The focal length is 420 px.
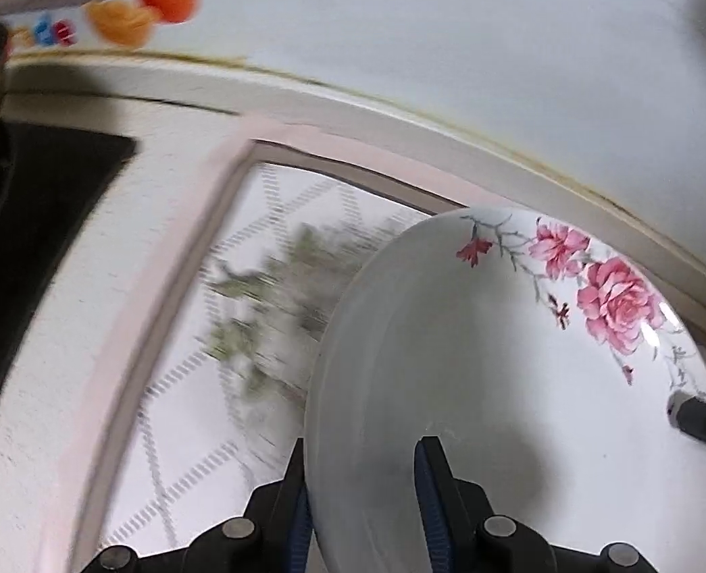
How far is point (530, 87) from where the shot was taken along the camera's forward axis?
27.2cm

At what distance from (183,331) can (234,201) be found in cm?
10.9

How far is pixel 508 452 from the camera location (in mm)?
136

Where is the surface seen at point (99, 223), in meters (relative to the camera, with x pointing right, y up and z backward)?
(-0.197, 0.055, -0.278)

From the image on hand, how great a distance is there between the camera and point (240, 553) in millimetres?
62

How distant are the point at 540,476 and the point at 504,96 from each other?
0.905ft

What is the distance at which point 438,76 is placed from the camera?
0.957 ft

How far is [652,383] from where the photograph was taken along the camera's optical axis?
151mm

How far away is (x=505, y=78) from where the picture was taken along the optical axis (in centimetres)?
27.4

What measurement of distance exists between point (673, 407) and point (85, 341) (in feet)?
1.125

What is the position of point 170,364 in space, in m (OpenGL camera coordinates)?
(-0.116, -0.047, -0.242)

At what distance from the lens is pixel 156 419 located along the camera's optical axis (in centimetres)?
22.4

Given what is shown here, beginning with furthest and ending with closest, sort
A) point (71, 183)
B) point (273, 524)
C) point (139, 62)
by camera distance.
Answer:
point (139, 62), point (71, 183), point (273, 524)

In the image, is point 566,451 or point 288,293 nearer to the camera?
point 566,451

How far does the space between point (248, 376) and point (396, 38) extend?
0.866 feet

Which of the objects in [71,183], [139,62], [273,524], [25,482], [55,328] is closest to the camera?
[273,524]

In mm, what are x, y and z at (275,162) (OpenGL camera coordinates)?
(-64, 104, -331)

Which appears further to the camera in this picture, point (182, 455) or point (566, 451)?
point (182, 455)

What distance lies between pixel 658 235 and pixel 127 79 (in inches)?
21.71

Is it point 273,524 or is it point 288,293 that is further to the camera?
point 288,293

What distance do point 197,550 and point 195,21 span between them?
1.228 feet

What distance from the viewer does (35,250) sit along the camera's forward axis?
256 millimetres

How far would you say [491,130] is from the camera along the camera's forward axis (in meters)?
0.321
